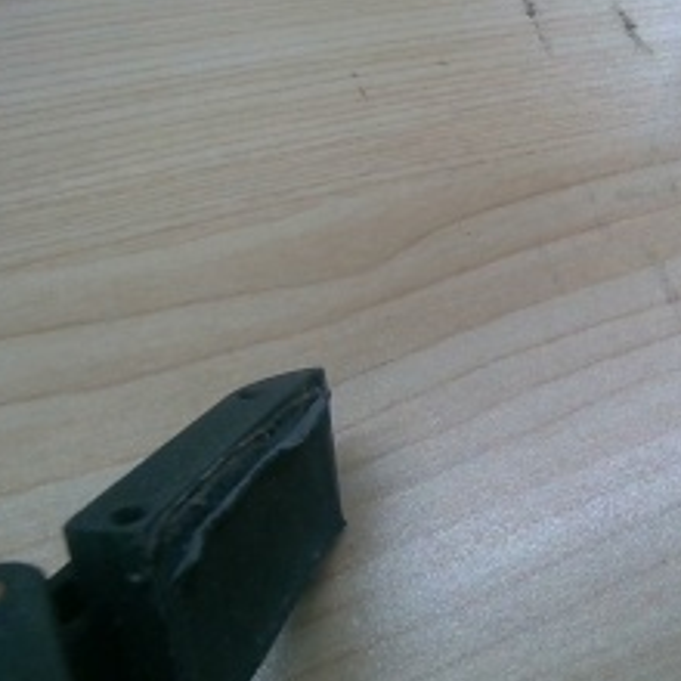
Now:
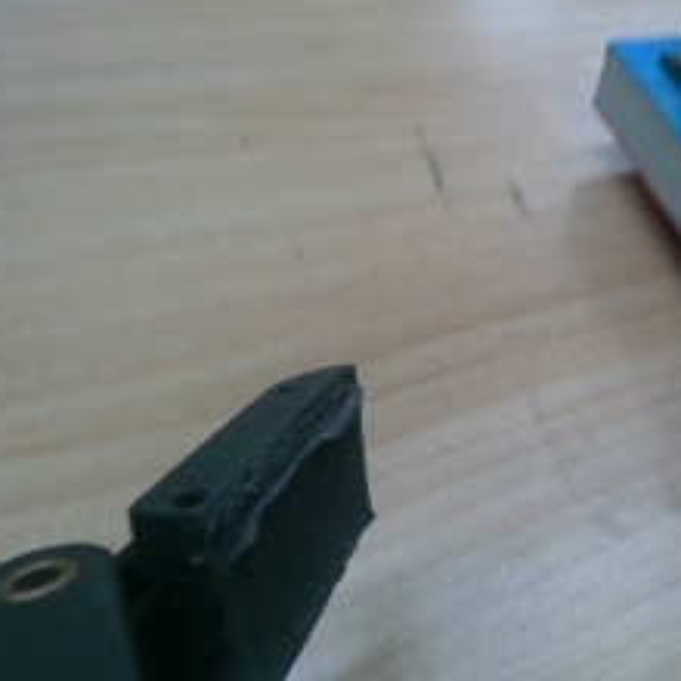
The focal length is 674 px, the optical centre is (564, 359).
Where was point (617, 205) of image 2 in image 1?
out of view
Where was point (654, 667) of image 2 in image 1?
out of view
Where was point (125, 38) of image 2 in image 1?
out of view
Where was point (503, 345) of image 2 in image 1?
[620, 206]
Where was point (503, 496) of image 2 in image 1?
[629, 395]
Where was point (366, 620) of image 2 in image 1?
[461, 547]
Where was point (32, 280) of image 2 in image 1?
[44, 124]
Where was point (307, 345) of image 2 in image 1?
[376, 204]
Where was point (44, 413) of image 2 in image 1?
[62, 283]
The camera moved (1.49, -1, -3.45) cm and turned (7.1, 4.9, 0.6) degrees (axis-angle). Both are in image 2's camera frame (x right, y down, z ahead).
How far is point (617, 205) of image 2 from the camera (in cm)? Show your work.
Same point in image 1: out of view, so can't triangulate
Depth: about 20.4 cm
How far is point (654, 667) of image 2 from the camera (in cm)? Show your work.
Same point in image 1: out of view, so can't triangulate
Depth: about 13.1 cm
